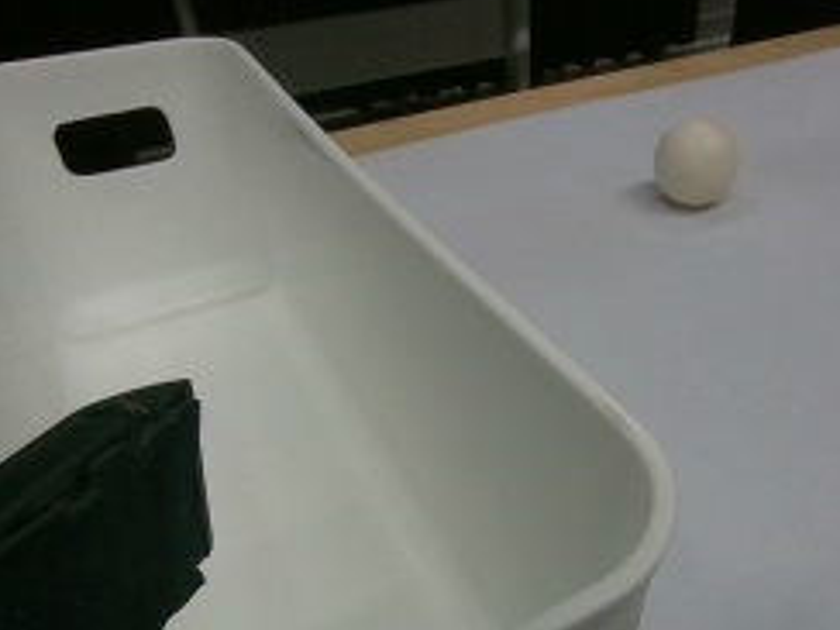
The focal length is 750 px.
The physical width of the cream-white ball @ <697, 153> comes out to 3.9 centimetres.
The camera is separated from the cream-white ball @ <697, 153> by 34.4 centimetres.
